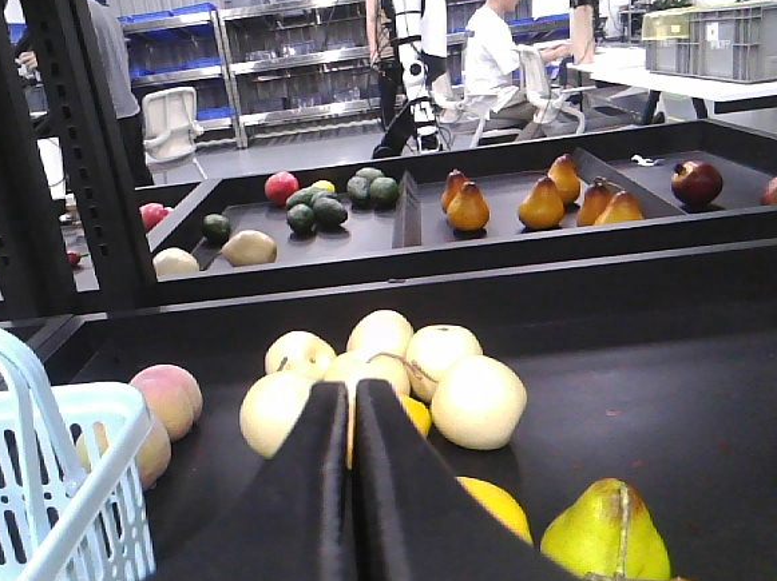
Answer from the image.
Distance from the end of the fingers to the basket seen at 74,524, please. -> 27.4 centimetres
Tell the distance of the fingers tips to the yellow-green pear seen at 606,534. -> 33.6 centimetres
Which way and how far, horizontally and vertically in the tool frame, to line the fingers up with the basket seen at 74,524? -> left 13.5 centimetres / down 17.2 centimetres
